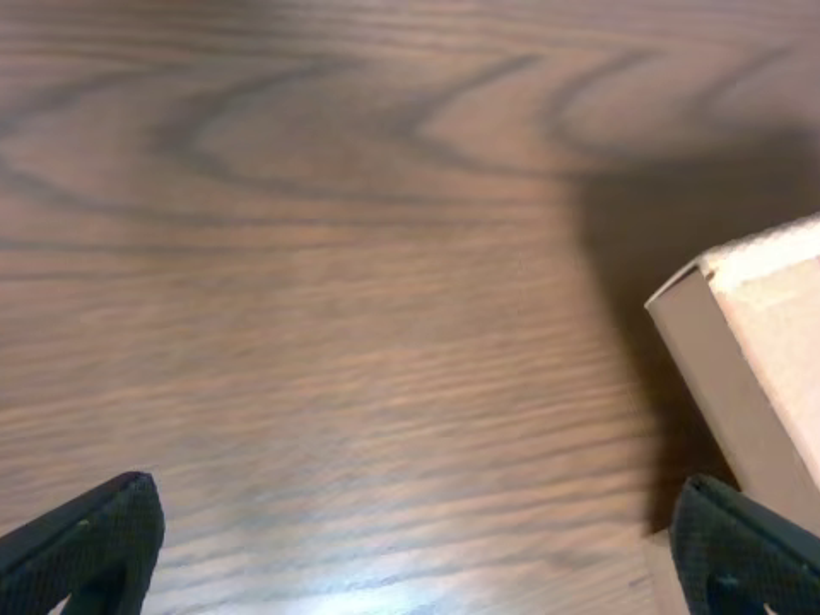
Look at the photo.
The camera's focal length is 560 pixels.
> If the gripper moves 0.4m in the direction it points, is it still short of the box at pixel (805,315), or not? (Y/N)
N
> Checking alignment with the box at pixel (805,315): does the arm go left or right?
Right, no doubt.
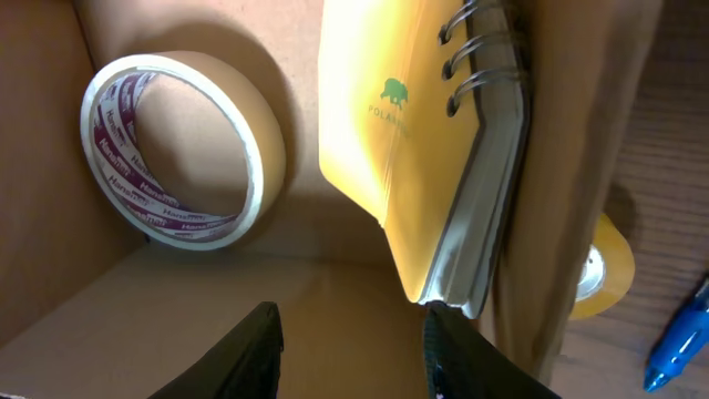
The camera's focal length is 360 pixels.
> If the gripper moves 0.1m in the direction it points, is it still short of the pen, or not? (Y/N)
N
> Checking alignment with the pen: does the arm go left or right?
Right, no doubt.
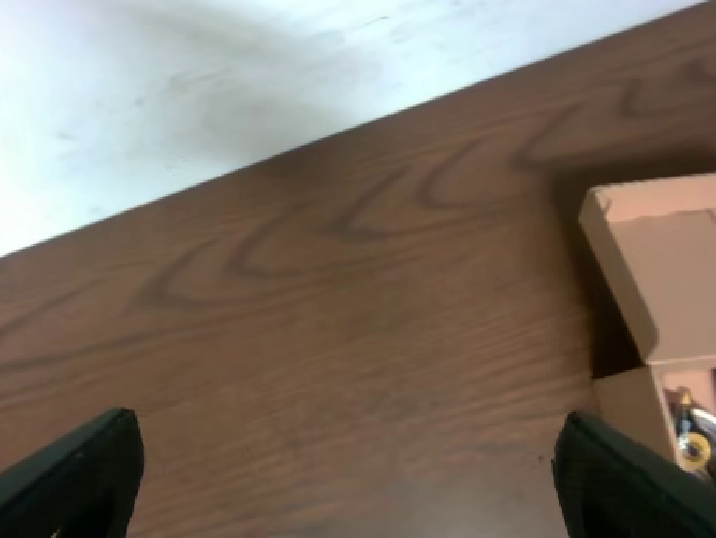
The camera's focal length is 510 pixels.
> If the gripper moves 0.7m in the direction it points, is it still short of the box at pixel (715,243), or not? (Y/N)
N
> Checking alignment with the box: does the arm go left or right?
Right, no doubt.
